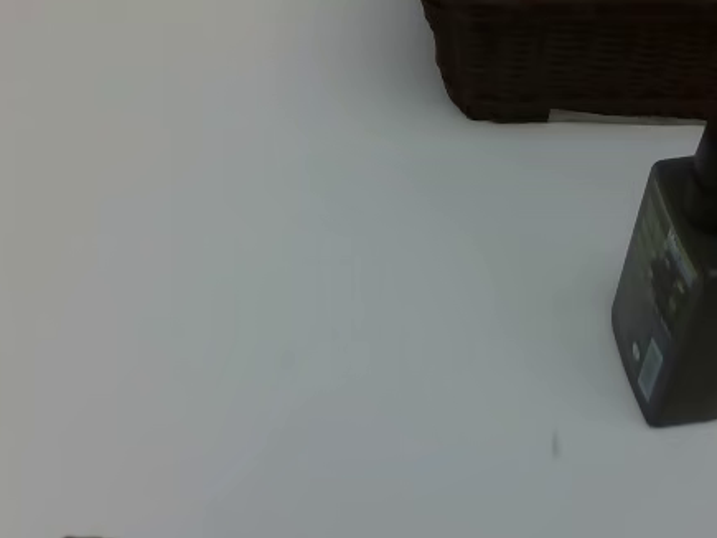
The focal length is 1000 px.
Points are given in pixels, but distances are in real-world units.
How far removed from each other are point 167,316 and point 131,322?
0.65 inches

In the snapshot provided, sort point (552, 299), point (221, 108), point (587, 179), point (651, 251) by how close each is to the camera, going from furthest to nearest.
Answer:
point (221, 108)
point (587, 179)
point (552, 299)
point (651, 251)

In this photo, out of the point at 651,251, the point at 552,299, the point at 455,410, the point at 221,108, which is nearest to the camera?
the point at 651,251

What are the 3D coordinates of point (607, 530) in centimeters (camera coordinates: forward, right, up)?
(39.5, 10.0, -10.5)

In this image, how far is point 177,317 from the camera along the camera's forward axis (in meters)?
0.474

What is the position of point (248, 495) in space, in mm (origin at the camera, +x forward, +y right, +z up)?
(410, -45, -93)

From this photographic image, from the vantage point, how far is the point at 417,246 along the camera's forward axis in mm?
501

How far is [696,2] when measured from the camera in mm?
449

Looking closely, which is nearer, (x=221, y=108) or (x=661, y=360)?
(x=661, y=360)

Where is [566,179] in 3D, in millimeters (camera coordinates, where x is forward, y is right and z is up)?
(531, 111, 48)

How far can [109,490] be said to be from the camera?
1.356 feet

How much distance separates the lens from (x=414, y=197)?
52.5 cm

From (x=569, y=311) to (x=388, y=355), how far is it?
0.090 m

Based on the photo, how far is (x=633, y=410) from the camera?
1.419 feet

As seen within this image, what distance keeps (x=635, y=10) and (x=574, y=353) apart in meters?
0.162

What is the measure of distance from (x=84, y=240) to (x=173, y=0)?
20.7 centimetres

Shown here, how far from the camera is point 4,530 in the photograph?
40.3 centimetres

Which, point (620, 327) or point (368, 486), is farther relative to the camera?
point (620, 327)

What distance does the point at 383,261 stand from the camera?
0.495 metres

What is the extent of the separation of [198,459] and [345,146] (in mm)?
205

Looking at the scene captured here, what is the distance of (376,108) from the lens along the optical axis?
573 millimetres

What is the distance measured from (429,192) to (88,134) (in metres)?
0.191
